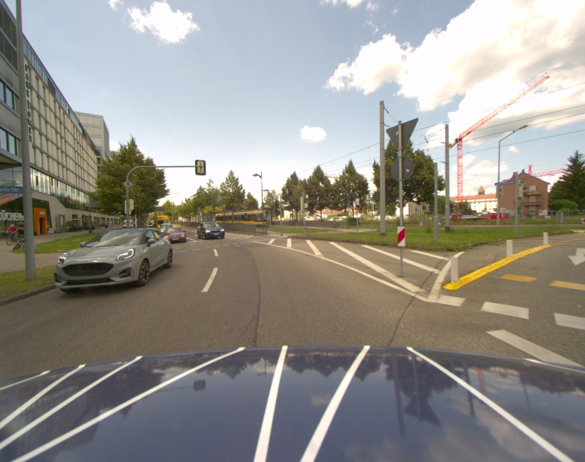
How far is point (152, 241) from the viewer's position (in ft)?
24.8

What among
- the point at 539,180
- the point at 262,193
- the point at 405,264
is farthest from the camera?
the point at 539,180

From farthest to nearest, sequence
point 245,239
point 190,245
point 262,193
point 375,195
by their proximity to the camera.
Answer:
1. point 375,195
2. point 262,193
3. point 245,239
4. point 190,245

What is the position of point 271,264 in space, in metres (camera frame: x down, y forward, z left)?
(1.26, 9.33, 0.84)

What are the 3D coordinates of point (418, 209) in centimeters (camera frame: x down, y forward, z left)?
(-407, 4607, -2338)

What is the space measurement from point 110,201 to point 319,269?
27.7 metres

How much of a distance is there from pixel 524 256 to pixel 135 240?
12488 mm

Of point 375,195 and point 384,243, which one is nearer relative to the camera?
point 384,243

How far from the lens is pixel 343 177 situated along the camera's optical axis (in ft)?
152

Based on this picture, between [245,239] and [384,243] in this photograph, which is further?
[245,239]

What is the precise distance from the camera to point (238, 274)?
25.1 feet

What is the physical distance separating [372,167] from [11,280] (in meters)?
40.4

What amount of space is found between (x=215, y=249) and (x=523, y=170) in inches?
3705

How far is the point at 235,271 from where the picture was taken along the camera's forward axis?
8266mm

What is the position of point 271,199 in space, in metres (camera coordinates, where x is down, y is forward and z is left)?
(-6.26, 47.95, 4.38)

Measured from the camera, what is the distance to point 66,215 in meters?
47.6

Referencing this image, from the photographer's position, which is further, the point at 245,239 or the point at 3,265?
the point at 245,239

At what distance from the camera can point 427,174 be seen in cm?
3351

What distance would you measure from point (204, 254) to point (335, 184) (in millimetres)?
36565

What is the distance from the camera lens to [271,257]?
10.6 meters

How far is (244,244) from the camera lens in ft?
54.5

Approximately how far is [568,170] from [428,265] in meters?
98.6

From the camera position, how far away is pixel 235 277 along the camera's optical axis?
288 inches
